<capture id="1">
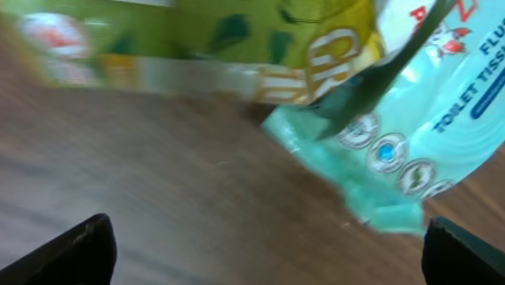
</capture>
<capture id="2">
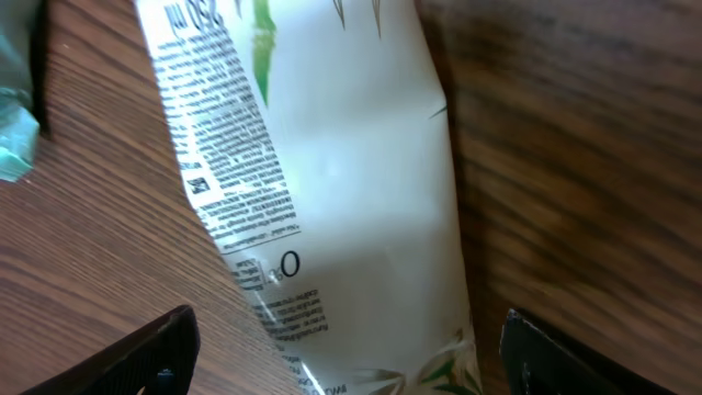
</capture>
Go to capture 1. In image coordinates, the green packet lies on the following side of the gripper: right.
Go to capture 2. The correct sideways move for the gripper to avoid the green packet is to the right.
